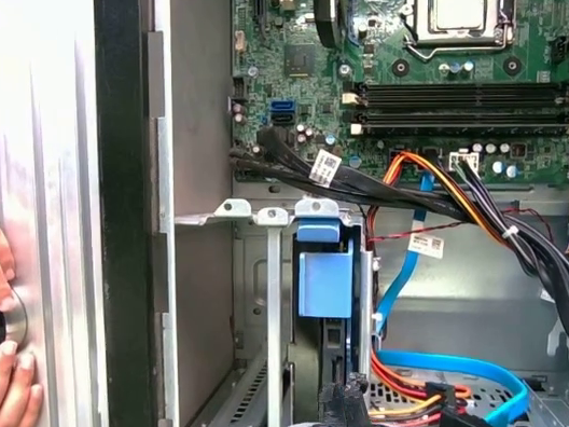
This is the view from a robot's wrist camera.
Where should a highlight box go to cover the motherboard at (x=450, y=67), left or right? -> Right.
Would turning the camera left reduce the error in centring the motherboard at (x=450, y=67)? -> No.
